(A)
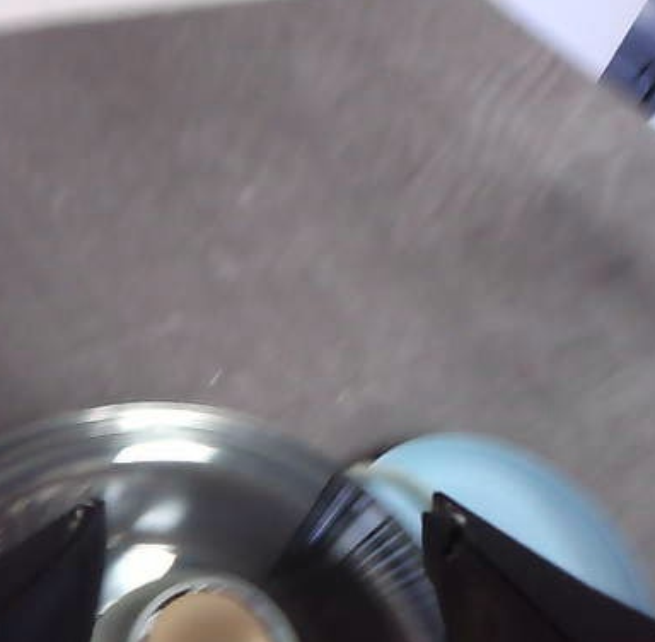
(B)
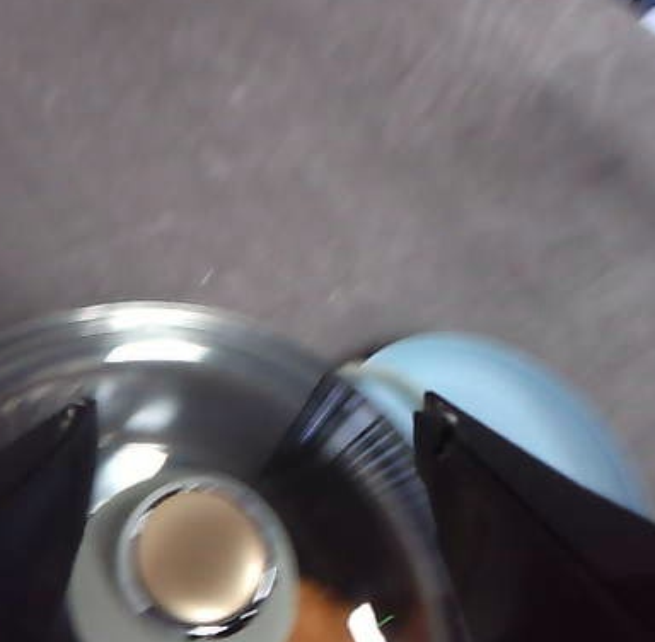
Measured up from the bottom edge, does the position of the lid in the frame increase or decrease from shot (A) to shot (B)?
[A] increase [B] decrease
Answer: A
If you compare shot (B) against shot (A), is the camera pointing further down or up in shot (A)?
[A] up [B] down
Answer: A
